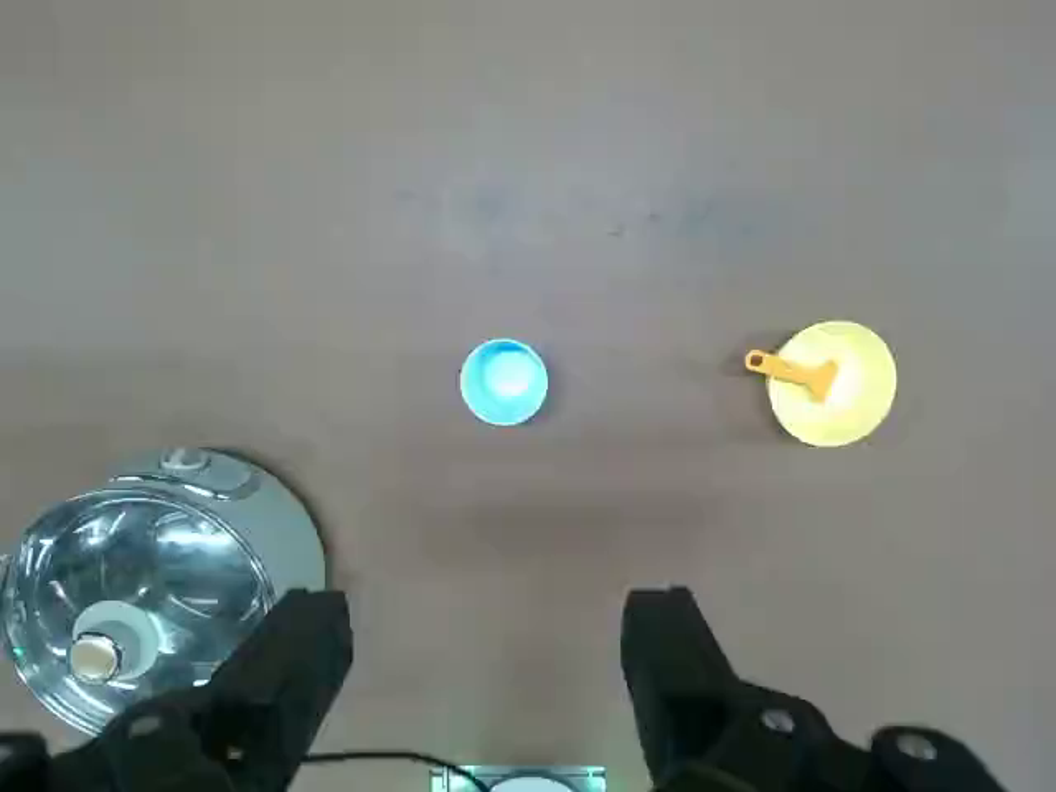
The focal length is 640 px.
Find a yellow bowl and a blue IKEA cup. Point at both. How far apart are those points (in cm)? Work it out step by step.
Yellow bowl: at (855, 405), depth ~ 62.5 cm
Blue IKEA cup: at (504, 380), depth ~ 63.6 cm
Offset in the image plane ~ 34.7 cm
Depth offset = 63.6 - 62.5 = 1.1 cm
Straight-line distance = sqrt(offset in the image plane**2 + depth offset**2) = sqrt(34.7**2 + 1.1**2) = 34.7 cm
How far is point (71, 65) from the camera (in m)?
0.603
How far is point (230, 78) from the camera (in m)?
0.603
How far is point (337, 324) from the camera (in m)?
0.639
